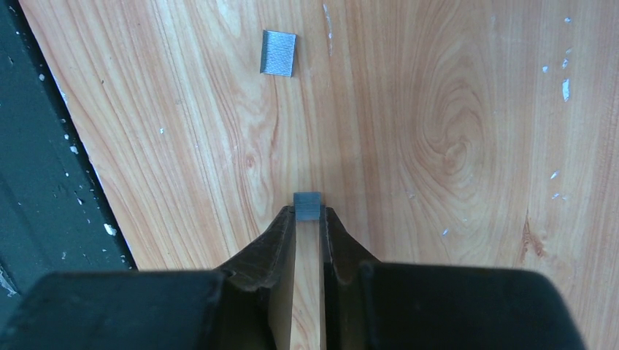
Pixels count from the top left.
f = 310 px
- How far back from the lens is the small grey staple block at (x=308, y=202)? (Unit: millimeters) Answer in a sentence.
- The distance between the lens and the small grey staple block at (x=308, y=202) is 149 millimeters.
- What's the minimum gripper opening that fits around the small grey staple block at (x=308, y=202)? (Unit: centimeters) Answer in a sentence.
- A gripper closing on the small grey staple block at (x=308, y=202) needs an opening of about 1.2 centimeters.
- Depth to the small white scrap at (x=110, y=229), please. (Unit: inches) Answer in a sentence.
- The camera is separated from the small white scrap at (x=110, y=229) by 6.2 inches.
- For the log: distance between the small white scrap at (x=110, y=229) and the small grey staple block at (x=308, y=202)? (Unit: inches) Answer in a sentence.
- As the crow flies, the small white scrap at (x=110, y=229) to the small grey staple block at (x=308, y=202) is 4.0 inches.
